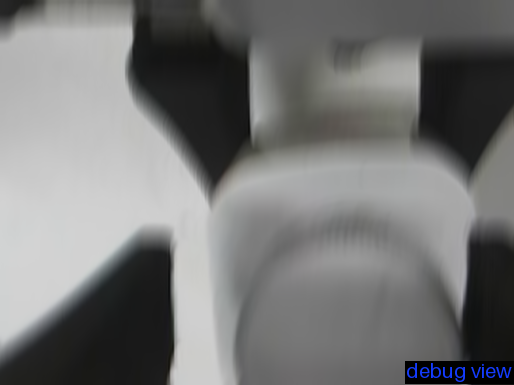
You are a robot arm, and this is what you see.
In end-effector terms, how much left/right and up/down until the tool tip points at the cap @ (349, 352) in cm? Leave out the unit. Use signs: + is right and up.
+0.5, -0.5

